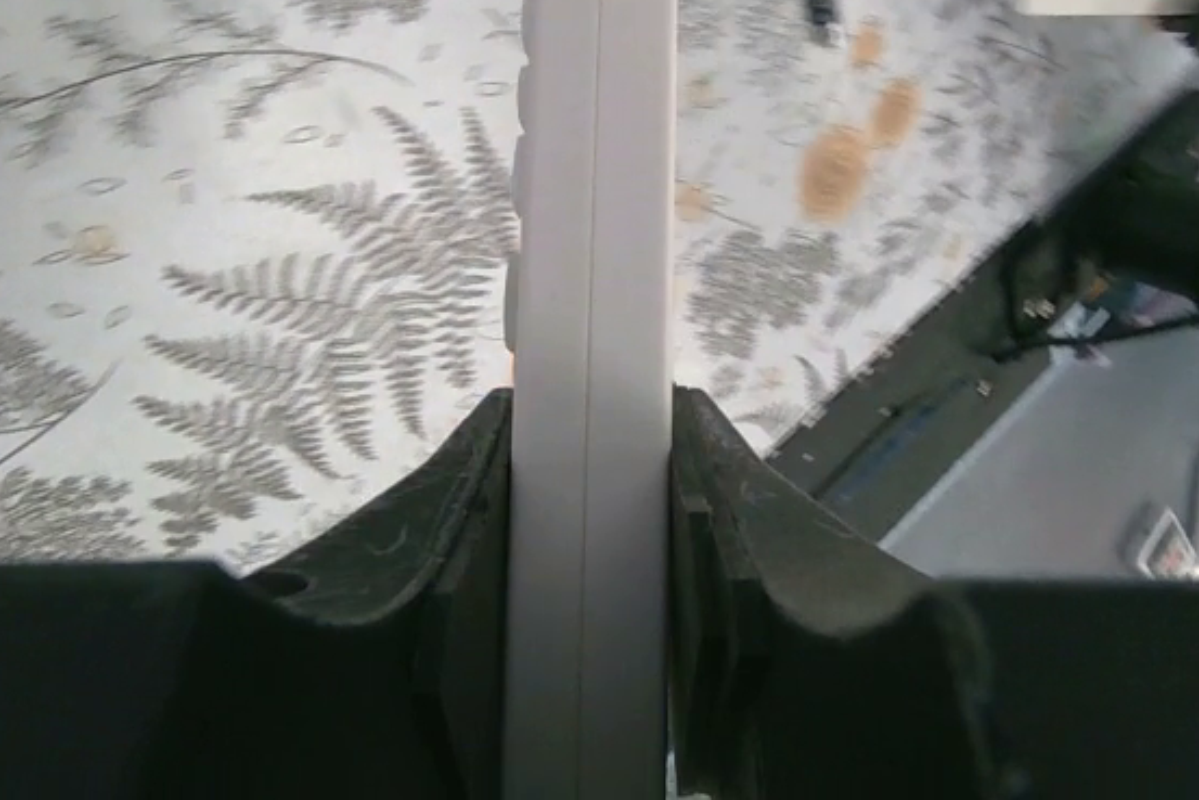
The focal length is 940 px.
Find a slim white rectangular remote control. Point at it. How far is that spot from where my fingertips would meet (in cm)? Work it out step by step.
Where the fingertips would meet: pixel (604, 407), depth ~ 14.9 cm
Slim white rectangular remote control: pixel (597, 83), depth ~ 11.8 cm
Forward = object depth - fingertip depth = 11.8 - 14.9 = -3.1 cm
Right of the fingertips ~ 0.0 cm
Down from the fingertips ~ -4.5 cm
Distance = sqrt(forward**2 + right**2 + down**2) = sqrt((-3.1)**2 + 0.0**2 + (-4.5)**2) = 5.5 cm
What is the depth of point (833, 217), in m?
0.402
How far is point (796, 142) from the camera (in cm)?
37.3
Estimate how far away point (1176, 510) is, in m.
0.819
